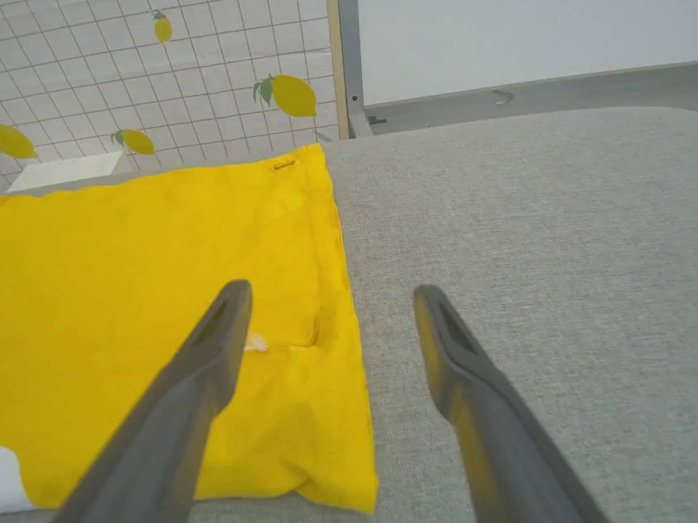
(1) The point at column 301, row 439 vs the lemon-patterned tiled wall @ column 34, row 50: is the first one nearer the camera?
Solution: Yes.
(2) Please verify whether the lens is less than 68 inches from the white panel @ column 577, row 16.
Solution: Yes.
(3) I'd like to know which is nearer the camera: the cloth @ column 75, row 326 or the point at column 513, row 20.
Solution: The cloth @ column 75, row 326.
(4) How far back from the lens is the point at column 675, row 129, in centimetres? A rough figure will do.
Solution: 34 centimetres.
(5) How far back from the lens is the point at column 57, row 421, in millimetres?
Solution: 178 millimetres.
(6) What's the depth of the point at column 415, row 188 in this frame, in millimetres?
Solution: 292 millimetres.
